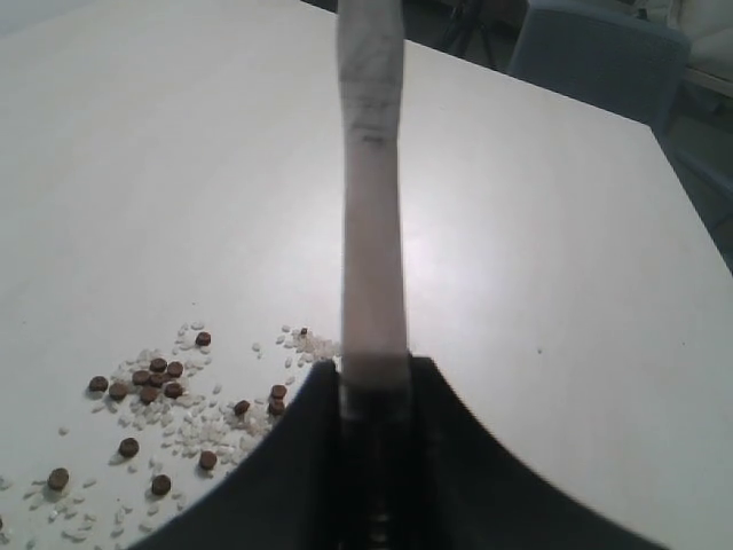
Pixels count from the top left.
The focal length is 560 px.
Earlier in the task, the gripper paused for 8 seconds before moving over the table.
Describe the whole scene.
A pale, smooth table fills most of the view, with small round brown pieces and white grains scattered on its left side. A blurry upright part and a dark shape, likely belonging to the gripper, block the middle of the view. Behind the table, in the upper right, there is a grey object that looks like a chair.

In this picture, how far from the camera is the point near (373,207) in inches? Roughly is fine.
The camera is 4 inches from the point near (373,207).

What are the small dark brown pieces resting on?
They are resting on a pale, smooth tabletop.

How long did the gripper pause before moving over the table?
The gripper paused for 8 seconds.

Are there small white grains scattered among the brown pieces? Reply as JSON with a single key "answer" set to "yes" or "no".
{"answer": "yes"}

